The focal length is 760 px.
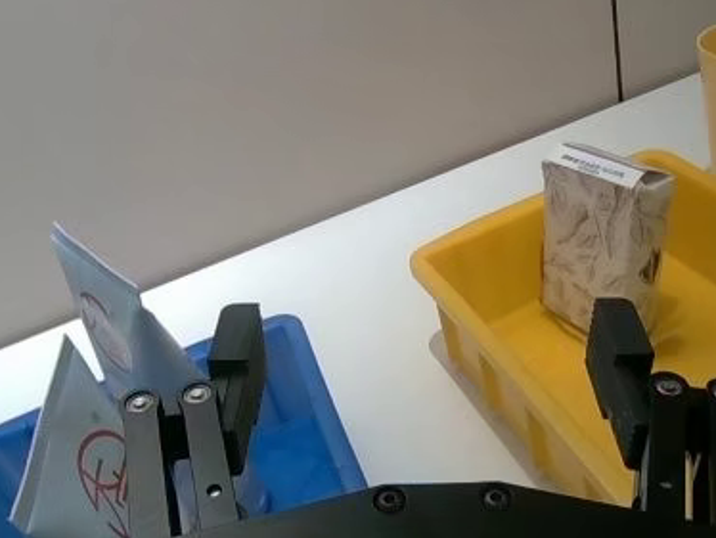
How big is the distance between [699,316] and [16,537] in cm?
39.0

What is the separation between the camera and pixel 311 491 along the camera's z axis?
0.403 metres

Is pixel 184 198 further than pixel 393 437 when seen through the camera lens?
Yes

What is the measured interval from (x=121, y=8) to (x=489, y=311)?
304 mm

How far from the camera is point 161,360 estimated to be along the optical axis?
0.982 ft

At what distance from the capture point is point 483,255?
44.4 cm

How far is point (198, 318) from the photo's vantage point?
21.98 inches

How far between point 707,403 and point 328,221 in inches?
19.36

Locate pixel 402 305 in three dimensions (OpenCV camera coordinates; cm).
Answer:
(3.1, 2.5, 51.9)

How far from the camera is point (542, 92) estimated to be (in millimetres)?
653

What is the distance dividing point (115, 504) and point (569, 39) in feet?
1.786

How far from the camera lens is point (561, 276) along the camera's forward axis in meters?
0.436

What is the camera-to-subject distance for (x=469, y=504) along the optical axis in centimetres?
12.2

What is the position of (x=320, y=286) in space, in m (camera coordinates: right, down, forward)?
(-0.027, 0.012, 0.562)

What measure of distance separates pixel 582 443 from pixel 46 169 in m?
0.394

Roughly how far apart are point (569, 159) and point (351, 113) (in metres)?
0.232

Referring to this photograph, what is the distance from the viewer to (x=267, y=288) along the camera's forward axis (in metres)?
0.573

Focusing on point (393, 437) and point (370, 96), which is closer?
point (393, 437)

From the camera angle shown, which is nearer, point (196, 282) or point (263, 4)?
point (263, 4)

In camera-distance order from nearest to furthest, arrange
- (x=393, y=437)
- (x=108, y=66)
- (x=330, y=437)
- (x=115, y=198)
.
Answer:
(x=330, y=437)
(x=393, y=437)
(x=108, y=66)
(x=115, y=198)

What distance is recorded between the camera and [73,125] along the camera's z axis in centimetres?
51.0

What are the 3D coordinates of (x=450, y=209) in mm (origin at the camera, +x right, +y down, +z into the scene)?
(76, -49, 612)

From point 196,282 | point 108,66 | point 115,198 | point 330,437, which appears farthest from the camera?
point 196,282
